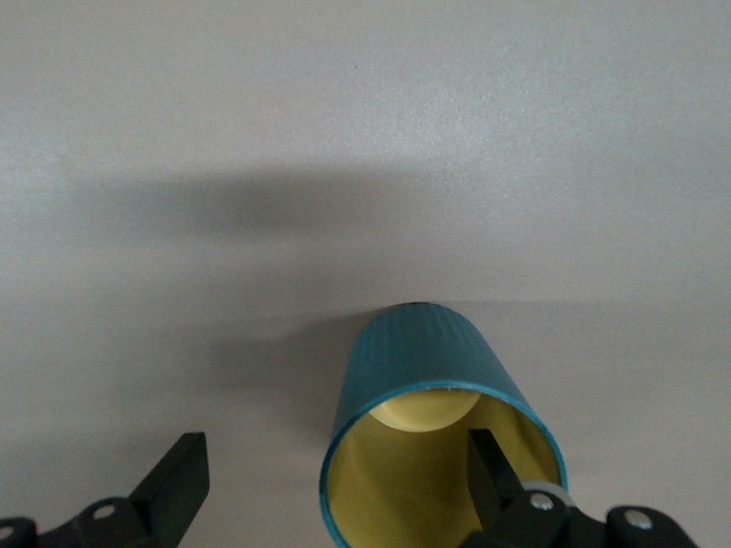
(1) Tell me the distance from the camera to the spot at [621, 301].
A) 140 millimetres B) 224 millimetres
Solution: B
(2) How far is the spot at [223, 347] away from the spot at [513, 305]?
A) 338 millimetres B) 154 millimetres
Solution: B
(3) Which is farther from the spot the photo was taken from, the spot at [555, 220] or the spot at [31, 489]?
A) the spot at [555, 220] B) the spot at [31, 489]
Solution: B
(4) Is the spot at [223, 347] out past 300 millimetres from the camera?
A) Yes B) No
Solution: B
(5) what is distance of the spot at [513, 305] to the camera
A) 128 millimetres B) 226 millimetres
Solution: B
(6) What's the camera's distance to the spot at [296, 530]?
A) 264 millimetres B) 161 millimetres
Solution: A
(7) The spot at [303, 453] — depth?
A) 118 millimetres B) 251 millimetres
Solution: B
